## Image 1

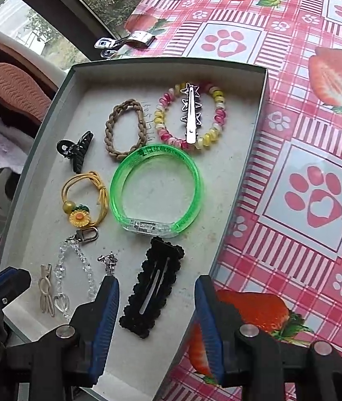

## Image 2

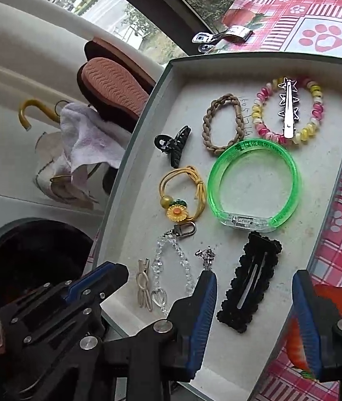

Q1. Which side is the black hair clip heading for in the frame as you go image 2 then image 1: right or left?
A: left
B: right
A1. A

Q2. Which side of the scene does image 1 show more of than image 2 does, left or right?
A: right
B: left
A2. A

